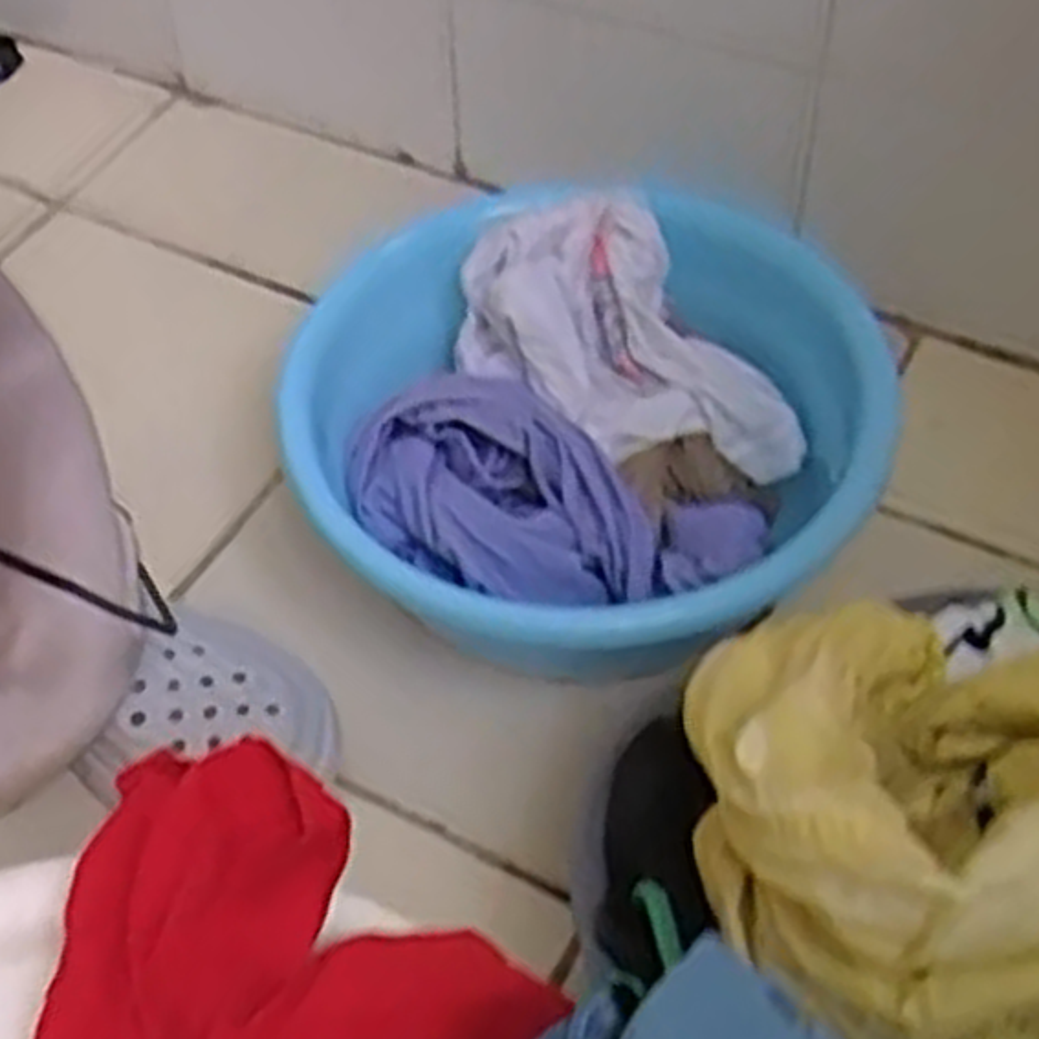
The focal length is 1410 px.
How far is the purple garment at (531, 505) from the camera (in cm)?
73.9
